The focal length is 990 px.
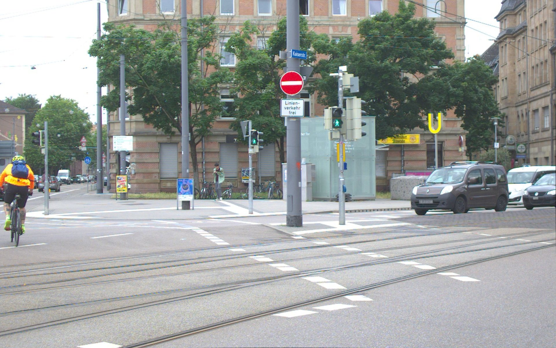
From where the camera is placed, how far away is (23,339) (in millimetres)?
8369

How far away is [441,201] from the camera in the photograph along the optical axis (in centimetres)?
3301

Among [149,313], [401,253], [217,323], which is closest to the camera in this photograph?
[217,323]

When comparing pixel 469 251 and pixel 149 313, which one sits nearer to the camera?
pixel 149 313

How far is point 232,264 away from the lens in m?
15.3

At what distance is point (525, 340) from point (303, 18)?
169 feet

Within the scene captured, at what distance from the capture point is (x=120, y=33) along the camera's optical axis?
56.3m

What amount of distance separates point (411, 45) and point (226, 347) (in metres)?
51.1

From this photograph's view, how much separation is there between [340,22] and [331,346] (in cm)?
6132

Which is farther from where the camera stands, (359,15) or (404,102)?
(359,15)

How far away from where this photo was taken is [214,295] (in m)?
11.4

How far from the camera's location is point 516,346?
8338 mm

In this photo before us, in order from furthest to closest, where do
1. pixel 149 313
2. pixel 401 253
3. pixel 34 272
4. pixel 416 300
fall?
1. pixel 401 253
2. pixel 34 272
3. pixel 416 300
4. pixel 149 313

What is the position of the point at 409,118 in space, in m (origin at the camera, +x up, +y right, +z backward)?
(3.19, 8.19, -60.77)

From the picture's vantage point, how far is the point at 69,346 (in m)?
7.95

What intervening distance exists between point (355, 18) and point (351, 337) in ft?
201

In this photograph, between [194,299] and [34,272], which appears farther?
[34,272]

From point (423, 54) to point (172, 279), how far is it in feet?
154

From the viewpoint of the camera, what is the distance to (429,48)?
193ft

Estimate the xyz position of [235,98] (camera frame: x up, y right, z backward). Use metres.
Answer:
(4.85, -2.76, -67.58)

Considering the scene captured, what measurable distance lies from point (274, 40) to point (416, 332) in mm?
59907

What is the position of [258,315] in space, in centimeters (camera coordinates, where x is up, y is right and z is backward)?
(-142, -18, -980)

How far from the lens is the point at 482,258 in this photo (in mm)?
16092
